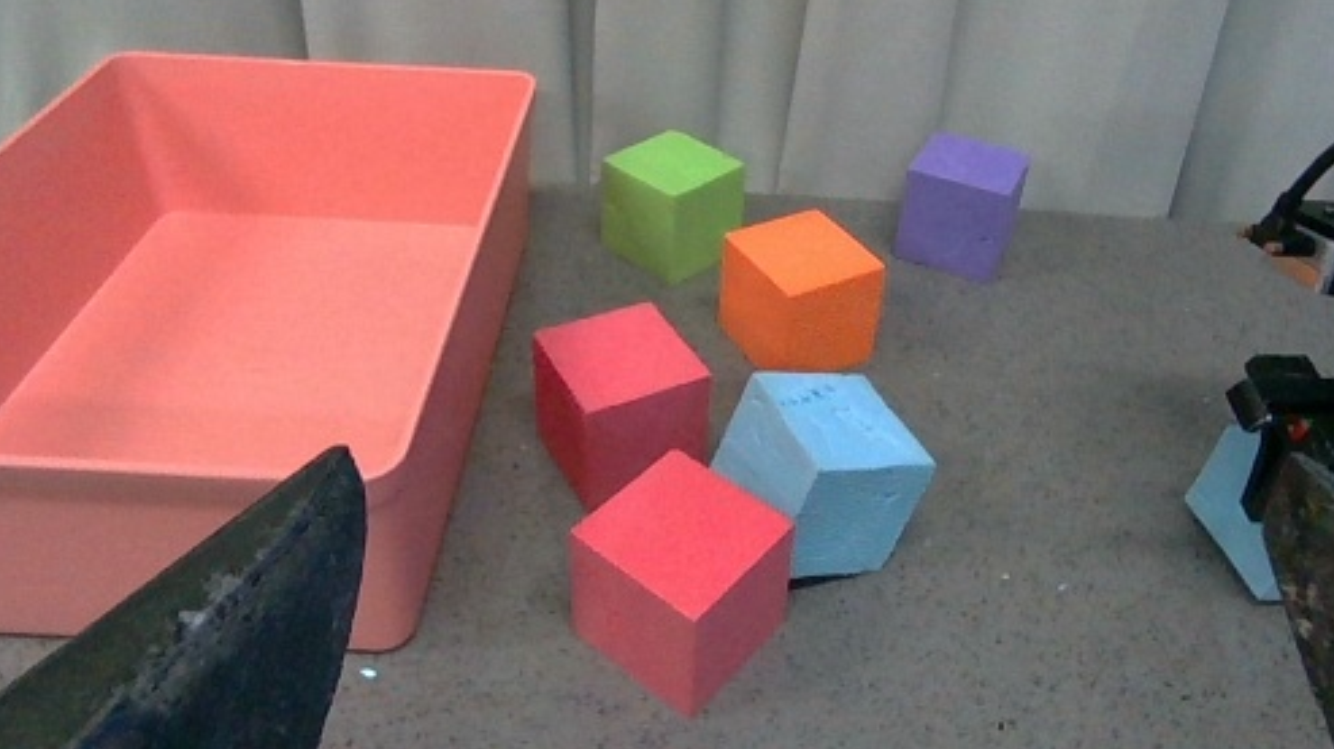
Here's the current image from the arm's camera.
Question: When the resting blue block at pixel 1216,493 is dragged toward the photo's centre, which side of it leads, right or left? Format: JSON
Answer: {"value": "left"}

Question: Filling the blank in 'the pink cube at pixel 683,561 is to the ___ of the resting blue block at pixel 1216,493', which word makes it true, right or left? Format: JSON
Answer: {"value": "left"}

